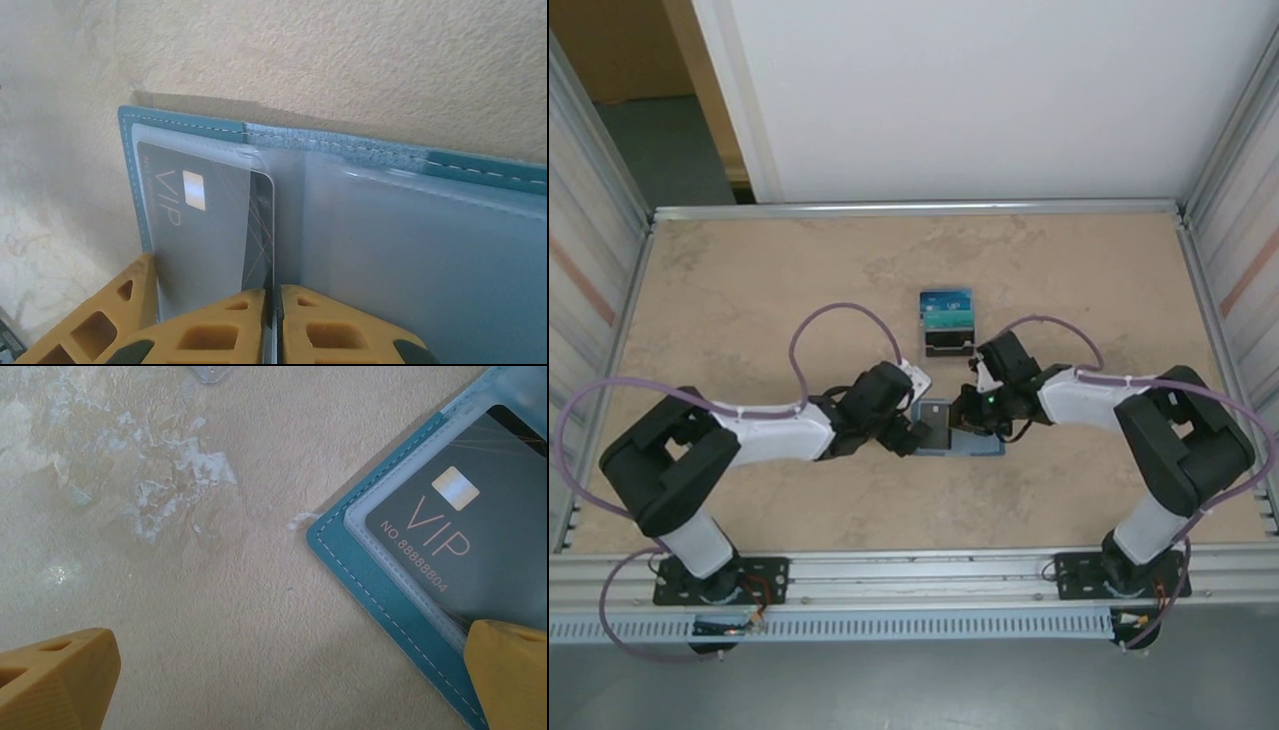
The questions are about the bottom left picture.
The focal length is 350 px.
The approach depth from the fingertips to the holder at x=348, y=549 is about 2.4 centimeters.
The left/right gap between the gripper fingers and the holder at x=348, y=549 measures 1.8 centimeters right.
